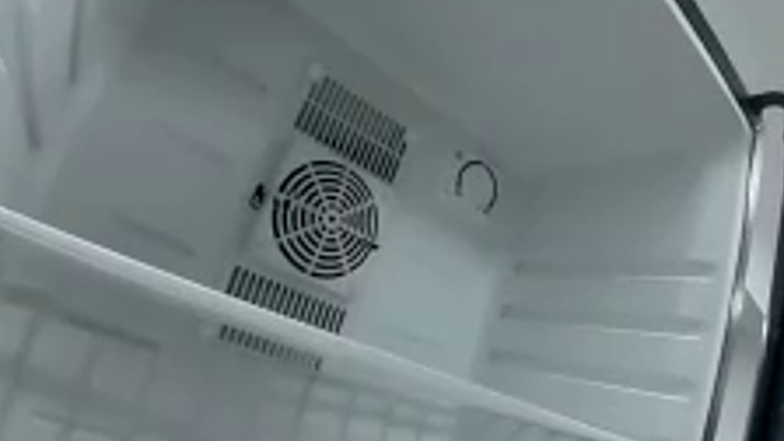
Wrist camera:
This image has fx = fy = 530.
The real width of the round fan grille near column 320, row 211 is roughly 7.6 cm.
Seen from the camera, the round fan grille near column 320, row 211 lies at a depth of 35.6 cm.
